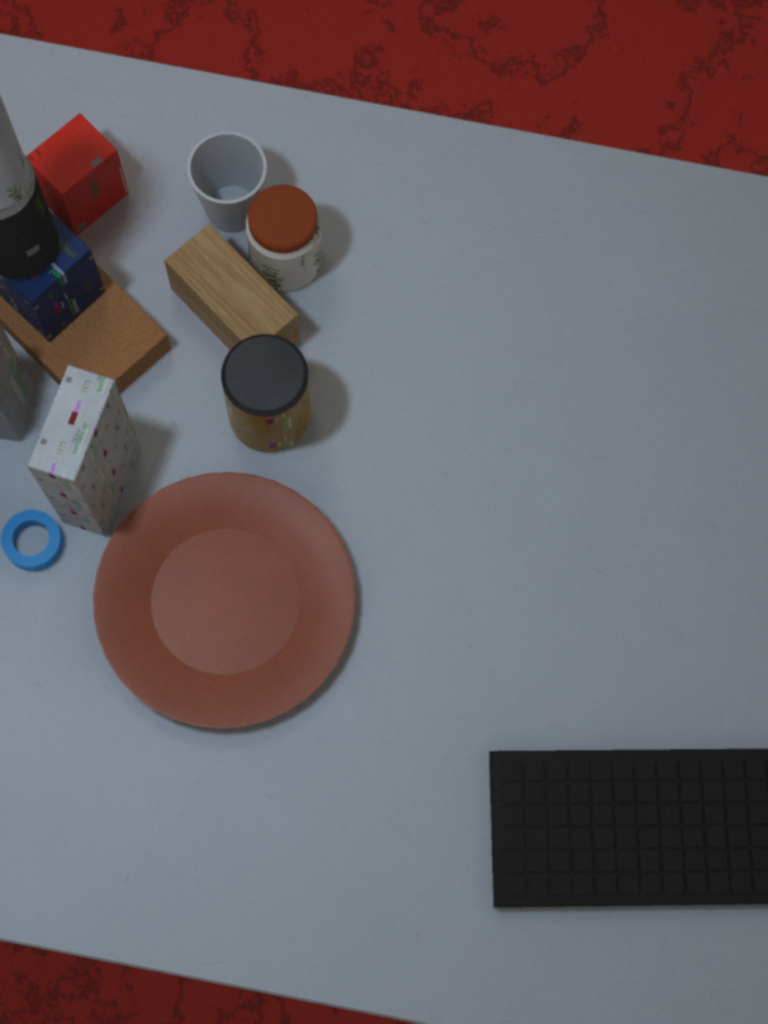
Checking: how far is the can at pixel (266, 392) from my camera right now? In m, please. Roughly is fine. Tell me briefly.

About 1.4 meters.

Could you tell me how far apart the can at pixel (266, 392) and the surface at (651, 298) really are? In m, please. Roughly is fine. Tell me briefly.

Looks like 0.4 meters.

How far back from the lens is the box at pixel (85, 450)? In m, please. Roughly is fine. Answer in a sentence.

It's roughly 1.3 meters from the lens.

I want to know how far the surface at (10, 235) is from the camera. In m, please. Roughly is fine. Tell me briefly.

Depth: 1.3 meters.

